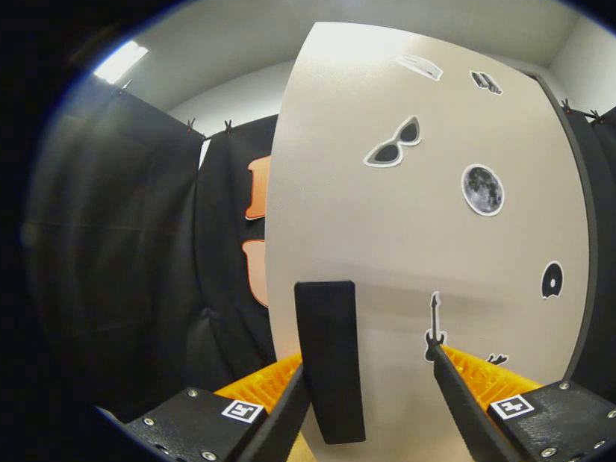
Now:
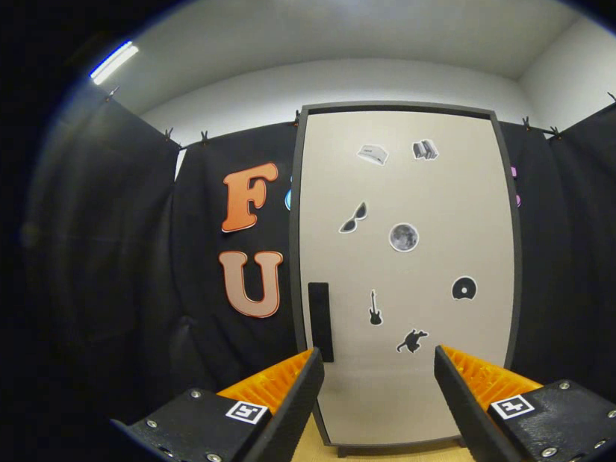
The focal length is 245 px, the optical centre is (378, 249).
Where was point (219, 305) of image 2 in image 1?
[242, 297]
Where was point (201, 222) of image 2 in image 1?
[224, 209]
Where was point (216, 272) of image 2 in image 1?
[239, 262]
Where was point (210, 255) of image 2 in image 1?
[233, 244]
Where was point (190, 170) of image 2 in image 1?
[214, 158]
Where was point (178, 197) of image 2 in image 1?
[202, 185]
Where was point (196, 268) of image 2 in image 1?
[218, 257]
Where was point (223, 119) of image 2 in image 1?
[247, 110]
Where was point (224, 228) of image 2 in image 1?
[248, 215]
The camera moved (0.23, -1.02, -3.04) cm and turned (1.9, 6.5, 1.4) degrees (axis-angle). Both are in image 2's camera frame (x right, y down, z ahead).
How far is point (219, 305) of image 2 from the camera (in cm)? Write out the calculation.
In image 1: (242, 297)
Lens distortion: too large to triangulate
Depth ≈ 83.6 cm
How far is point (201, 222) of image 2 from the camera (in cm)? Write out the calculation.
In image 1: (224, 209)
Lens distortion: too large to triangulate
Depth ≈ 86.7 cm
